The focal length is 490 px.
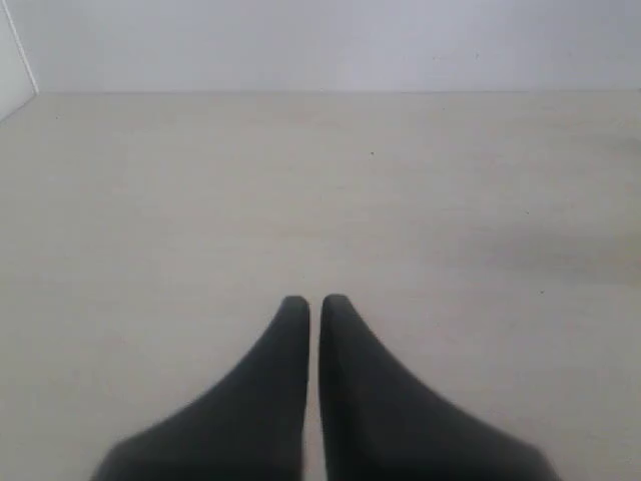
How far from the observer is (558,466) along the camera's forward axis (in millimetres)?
260

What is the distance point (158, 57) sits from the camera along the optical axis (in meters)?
0.667

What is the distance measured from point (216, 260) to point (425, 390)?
345mm

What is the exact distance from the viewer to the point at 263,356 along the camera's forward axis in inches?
3.36

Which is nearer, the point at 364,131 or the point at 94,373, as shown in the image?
the point at 94,373

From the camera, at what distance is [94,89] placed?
0.703 metres

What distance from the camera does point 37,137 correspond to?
0.602 metres

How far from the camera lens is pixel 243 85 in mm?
684

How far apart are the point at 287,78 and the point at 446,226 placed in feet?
1.146

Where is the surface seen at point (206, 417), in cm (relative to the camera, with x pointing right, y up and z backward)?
(-1.4, -2.6, -6.4)

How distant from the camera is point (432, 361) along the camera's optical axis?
31.6 cm

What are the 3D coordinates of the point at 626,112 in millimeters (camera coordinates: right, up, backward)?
(370, 127, -598)

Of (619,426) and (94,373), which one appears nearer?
(619,426)

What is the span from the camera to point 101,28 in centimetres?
64.8

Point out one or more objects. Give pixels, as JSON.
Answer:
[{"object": "white panel", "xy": [13, 61]}]

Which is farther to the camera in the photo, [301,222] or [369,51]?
[369,51]

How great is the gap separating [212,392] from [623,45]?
715 mm

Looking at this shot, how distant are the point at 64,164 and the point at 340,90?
355 mm
